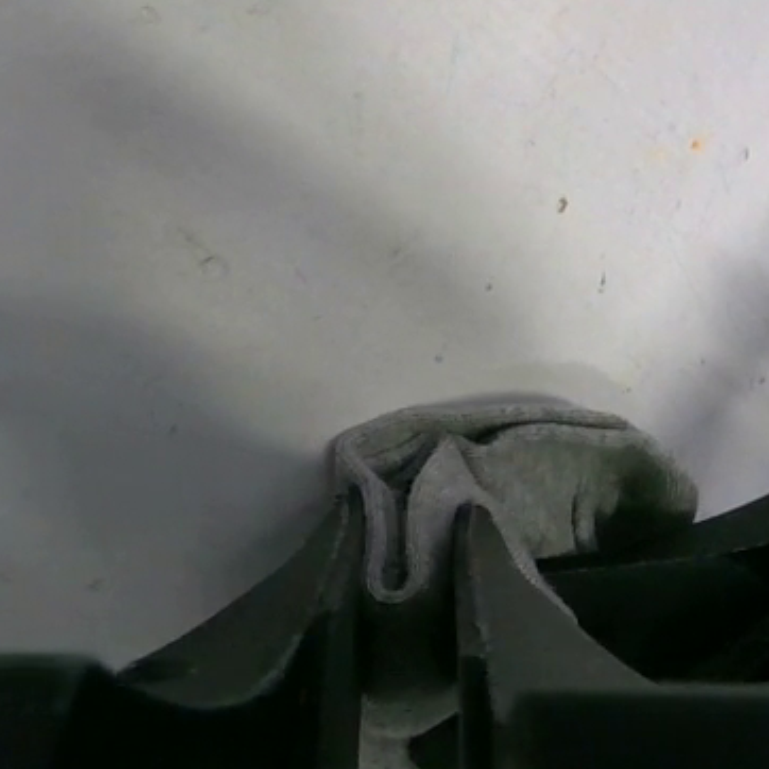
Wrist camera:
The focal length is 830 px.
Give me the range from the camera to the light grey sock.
About 0.179 metres from the camera.
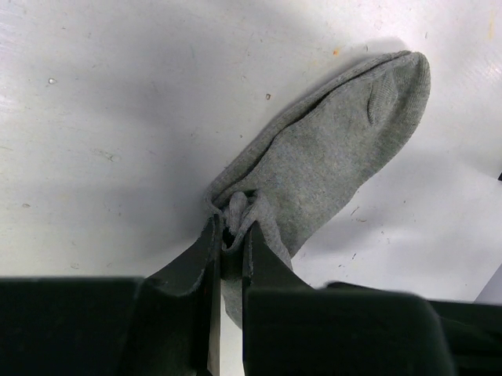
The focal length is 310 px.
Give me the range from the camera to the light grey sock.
About 0.176 metres from the camera.
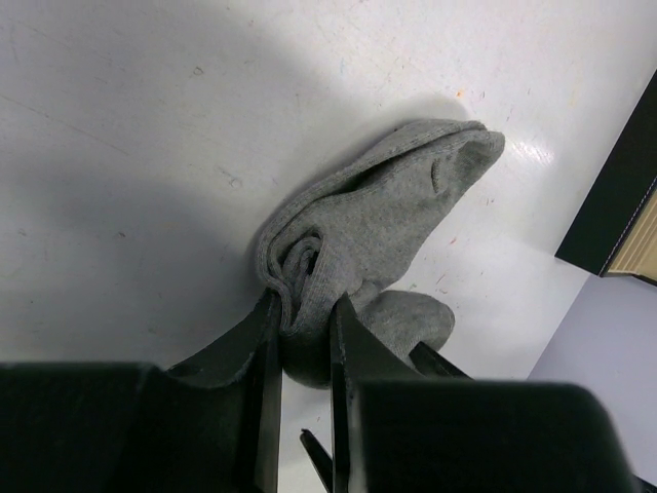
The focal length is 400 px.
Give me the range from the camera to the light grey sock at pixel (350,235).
About 0.158 metres from the camera.
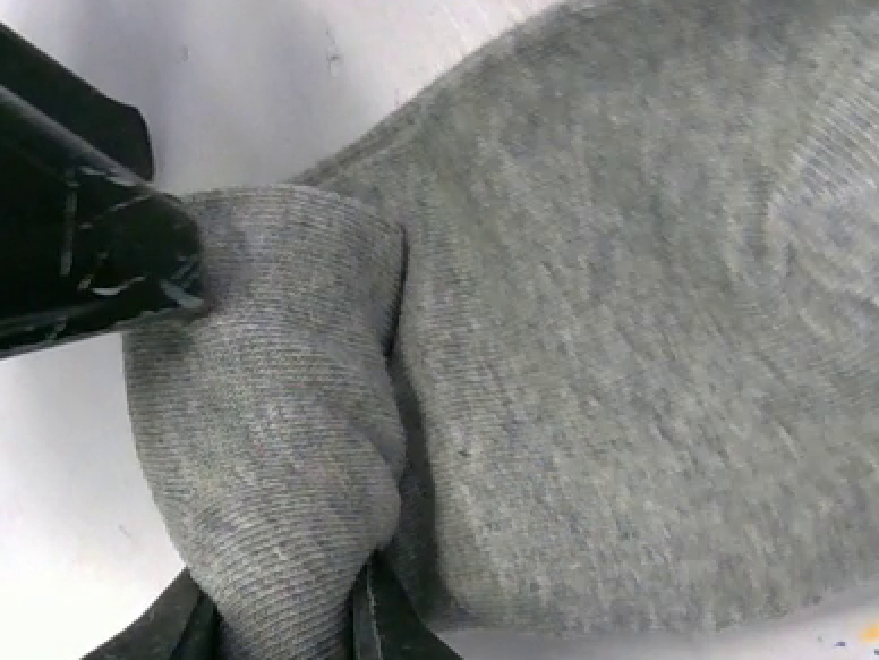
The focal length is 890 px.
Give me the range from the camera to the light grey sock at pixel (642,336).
About 0.114 metres from the camera.
